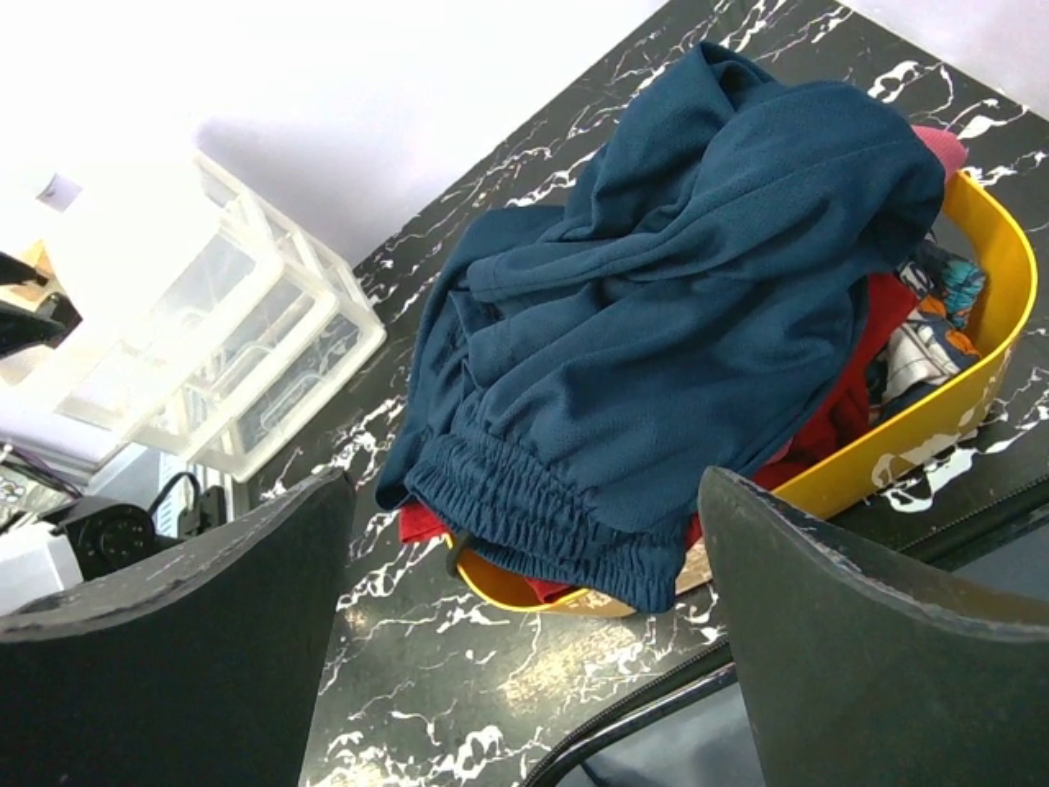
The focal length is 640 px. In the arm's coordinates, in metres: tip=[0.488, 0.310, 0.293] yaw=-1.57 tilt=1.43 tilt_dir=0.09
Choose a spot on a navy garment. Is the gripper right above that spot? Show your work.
Navy garment: pixel (625, 340)
Going straight down, the gripper lands at: (779, 653)
Error right in the image ≈ -0.002 m
Error up in the image ≈ 0.092 m
Image right, in the arm's axes = (cos(yaw), sin(yaw)) = (cos(-1.57), sin(-1.57)) = (0.001, -1.000)
Image up, in the arm's axes = (-sin(yaw), cos(yaw)) = (1.000, 0.001)
Move = error right * image right + error up * image up = -0.002 * (0.001, -1.000) + 0.092 * (1.000, 0.001) = (0.092, 0.002) m
New position = tip + move = (0.488, 0.310) + (0.092, 0.002) = (0.580, 0.312) m
Distance to move = sqrt(0.092^2 + 0.002^2) = 0.092 m
Lined up (within 0.02 m)? 0.092 >= 0.02, so no
